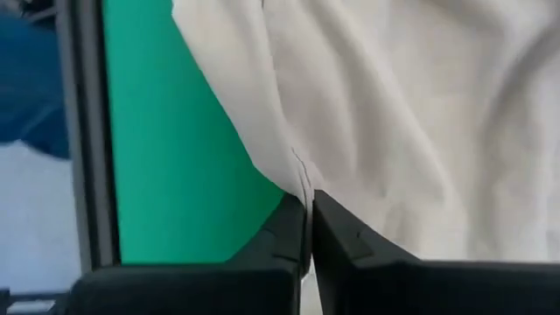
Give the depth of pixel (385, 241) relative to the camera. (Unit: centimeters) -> Its depth is about 6.6 cm.
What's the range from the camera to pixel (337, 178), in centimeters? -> Around 17.1 cm.
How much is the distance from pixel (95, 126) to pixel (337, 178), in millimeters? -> approx 146 mm
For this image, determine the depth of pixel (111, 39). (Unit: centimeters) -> About 15.7 cm from the camera.
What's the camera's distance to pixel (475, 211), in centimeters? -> Depth: 18.5 cm.
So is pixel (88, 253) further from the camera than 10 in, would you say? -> no
